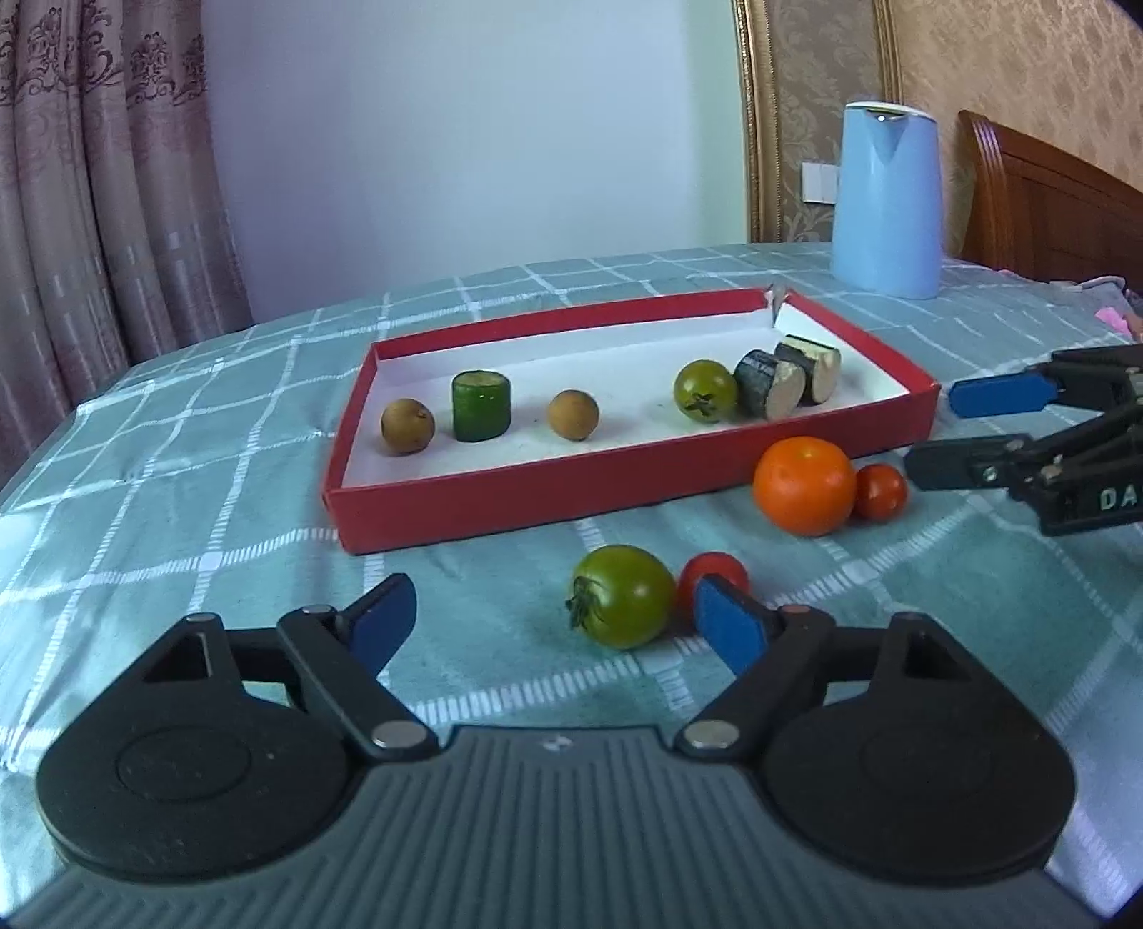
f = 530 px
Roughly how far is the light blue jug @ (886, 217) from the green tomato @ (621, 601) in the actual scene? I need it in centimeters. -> 56.4 cm
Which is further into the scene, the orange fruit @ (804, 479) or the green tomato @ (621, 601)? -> the orange fruit
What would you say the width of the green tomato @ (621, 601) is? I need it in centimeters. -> 3.2 cm
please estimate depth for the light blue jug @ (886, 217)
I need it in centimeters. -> 47.1 cm
